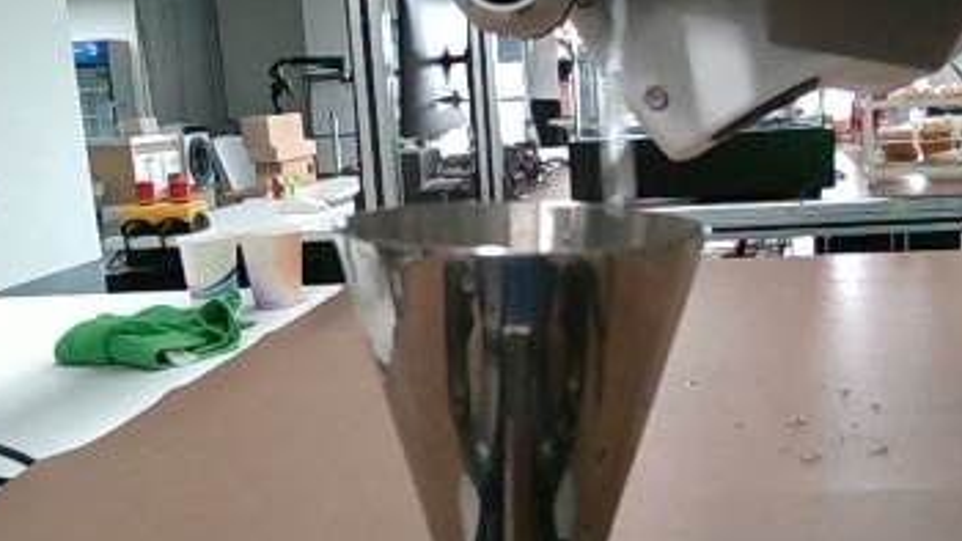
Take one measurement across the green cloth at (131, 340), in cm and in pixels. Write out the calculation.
Physical span ≈ 16.8 cm
Endpoints: (55, 351), (240, 325)
Span in pixels = √((240 − 55)² + (351 − 325)²) = 187 px
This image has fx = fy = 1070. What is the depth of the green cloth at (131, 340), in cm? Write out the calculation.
Depth = focal length × physical span ÷ span in pixels = 1070 × 16.8 ÷ 187 = 96.1 cm
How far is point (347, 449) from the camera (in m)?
0.675
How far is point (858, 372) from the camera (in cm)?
78.1
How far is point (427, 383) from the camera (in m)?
0.123
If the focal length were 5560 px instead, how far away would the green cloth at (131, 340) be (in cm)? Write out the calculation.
Depth = focal length × physical span ÷ span in pixels = 5560 × 16.8 ÷ 187 = 499.5 cm
